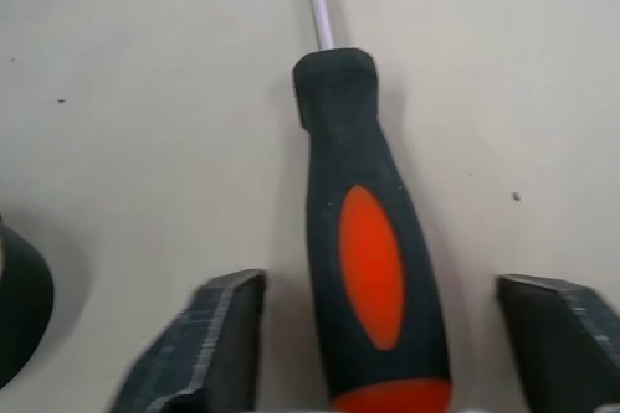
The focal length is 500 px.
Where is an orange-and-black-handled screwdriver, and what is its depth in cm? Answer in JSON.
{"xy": [373, 280], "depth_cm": 9.2}
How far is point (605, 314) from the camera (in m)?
0.075
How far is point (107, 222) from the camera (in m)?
0.121
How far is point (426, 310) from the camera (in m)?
0.092
